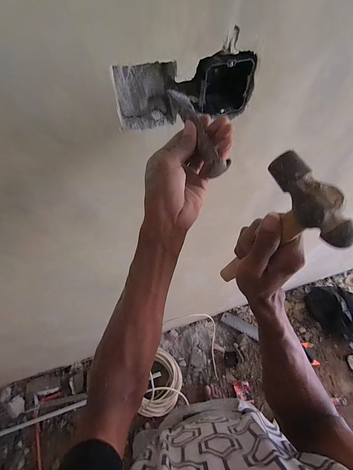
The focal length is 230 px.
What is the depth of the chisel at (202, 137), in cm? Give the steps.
Endpoints: (173, 89), (215, 178)
Actual size ≈ 11.5 cm
Size in pixels = √((215 - 173)² + (178 - 89)²) = 98 px
Distance = focal length × actual size / size in pixels = 230 × 11.5 / 98 = 27.0 cm
